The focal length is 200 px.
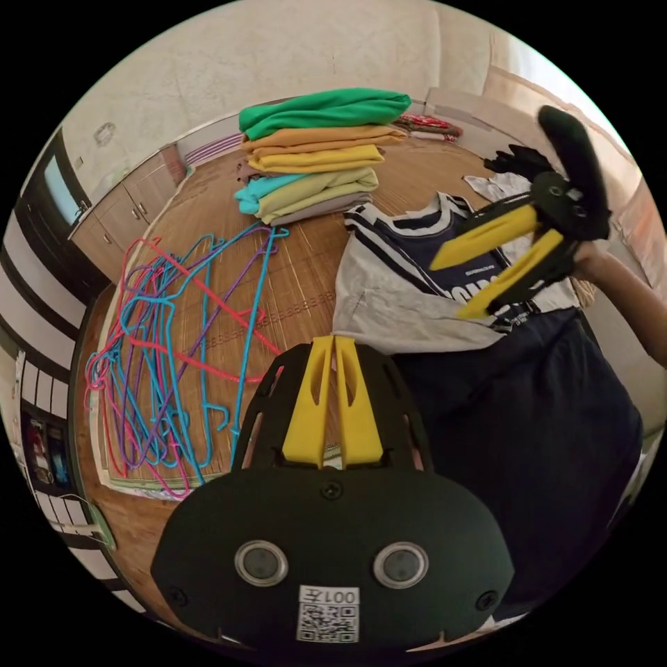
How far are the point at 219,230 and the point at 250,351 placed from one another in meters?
0.372

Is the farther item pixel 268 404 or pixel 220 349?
pixel 220 349

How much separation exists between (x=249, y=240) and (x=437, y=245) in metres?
0.373

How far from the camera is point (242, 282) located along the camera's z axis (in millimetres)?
302

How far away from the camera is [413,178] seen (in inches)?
19.31

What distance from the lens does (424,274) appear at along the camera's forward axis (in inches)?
10.41

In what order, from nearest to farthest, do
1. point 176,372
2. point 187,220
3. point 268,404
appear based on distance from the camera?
1. point 268,404
2. point 176,372
3. point 187,220

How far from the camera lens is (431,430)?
0.177 meters

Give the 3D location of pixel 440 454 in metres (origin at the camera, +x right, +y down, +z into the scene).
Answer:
(0.106, 0.121, 0.166)

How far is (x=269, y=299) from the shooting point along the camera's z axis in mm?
283

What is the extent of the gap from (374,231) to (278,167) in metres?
0.202

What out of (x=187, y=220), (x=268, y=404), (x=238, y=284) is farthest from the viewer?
(x=187, y=220)

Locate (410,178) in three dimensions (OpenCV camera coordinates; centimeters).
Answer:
(23.5, -51.5, 48.5)

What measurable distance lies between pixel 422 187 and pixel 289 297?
0.539 metres

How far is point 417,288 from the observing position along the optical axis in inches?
9.63

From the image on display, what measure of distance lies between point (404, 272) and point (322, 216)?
24.5 cm

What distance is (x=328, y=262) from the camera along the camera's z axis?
0.308 metres

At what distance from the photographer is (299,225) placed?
1.199 feet

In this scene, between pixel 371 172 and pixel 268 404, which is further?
pixel 371 172

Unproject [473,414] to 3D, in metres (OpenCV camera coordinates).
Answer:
(0.147, 0.083, 0.172)

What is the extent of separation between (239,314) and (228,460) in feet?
0.635

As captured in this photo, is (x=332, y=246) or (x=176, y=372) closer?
(x=176, y=372)

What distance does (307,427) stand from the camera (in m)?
0.070
